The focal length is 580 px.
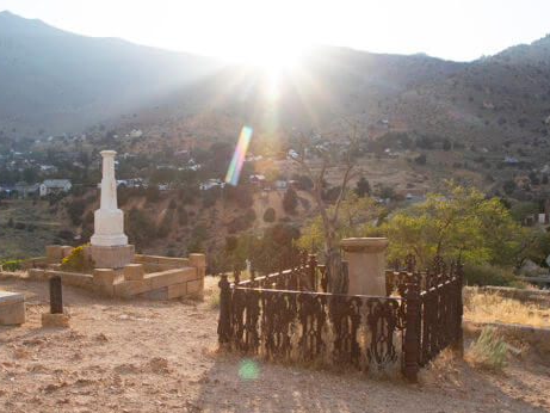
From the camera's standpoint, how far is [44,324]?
7.85 metres

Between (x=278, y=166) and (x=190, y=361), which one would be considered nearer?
(x=190, y=361)

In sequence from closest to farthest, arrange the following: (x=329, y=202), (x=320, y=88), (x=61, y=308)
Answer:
(x=61, y=308), (x=329, y=202), (x=320, y=88)

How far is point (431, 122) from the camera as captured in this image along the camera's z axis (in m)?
58.4

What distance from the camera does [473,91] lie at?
205ft

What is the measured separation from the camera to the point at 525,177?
160ft

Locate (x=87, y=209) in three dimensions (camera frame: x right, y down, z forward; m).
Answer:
(-13.43, 0.21, 41.30)

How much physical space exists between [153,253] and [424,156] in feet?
87.9

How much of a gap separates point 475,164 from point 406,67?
26.8m

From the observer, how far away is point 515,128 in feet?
190

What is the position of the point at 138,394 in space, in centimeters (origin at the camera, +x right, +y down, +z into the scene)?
(-114, 157, 486)

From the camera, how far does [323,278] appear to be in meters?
8.44

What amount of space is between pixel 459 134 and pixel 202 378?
54.7 metres

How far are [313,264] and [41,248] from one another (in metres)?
28.6

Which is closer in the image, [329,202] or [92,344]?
[92,344]

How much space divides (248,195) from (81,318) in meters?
35.5

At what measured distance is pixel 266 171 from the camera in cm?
5566

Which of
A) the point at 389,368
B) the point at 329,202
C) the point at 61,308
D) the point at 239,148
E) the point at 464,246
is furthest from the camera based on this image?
the point at 239,148

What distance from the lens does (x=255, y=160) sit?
5742 cm

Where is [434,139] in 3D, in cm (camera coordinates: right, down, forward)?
(1490, -631, 5494)

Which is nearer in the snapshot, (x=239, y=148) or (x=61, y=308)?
(x=61, y=308)

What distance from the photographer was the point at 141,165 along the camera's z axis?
52179 mm

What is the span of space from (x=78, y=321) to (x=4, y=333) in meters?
1.70
